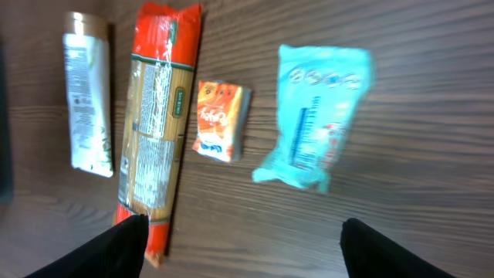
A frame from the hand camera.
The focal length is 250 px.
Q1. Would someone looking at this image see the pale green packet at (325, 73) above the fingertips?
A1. Yes.

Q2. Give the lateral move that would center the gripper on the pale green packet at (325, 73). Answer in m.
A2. Should be 0.066 m to the right.

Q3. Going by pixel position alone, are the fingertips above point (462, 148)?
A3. No.

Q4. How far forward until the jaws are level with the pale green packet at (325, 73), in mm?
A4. The pale green packet at (325, 73): 138 mm.

